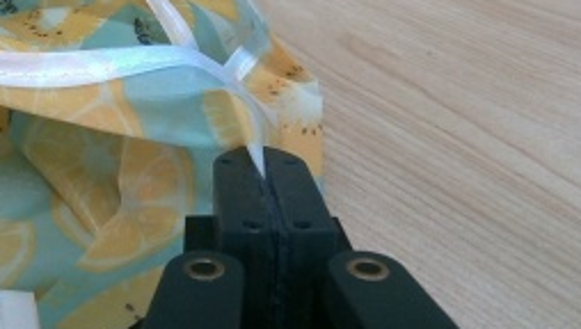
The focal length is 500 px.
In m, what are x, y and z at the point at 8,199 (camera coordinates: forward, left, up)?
(0.137, 0.084, -0.011)

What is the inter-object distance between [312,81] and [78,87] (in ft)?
0.252

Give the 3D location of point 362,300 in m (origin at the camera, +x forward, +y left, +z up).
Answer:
(0.067, -0.009, -0.018)

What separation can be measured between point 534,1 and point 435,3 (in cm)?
3.4

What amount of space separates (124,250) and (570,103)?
14.4 cm

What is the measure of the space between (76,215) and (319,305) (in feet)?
0.284

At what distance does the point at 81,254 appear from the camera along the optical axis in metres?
0.127

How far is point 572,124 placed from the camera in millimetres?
168

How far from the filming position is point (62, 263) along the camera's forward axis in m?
0.126

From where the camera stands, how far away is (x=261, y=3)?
183 mm

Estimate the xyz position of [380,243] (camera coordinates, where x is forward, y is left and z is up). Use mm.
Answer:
(148, -25, -23)

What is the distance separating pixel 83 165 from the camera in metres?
0.140

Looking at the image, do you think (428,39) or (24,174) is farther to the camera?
(428,39)

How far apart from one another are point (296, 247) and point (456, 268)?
0.272 feet

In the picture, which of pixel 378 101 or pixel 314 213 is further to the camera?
pixel 378 101

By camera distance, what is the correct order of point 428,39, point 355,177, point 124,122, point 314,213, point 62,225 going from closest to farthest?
1. point 314,213
2. point 124,122
3. point 62,225
4. point 355,177
5. point 428,39

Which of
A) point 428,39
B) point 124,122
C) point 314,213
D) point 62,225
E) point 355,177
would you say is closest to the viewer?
point 314,213

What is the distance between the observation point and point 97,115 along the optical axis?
10.8 centimetres

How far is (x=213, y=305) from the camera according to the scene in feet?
0.206

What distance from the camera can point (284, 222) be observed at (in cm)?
8.1

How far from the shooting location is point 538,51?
0.587ft

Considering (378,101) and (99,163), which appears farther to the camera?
(378,101)
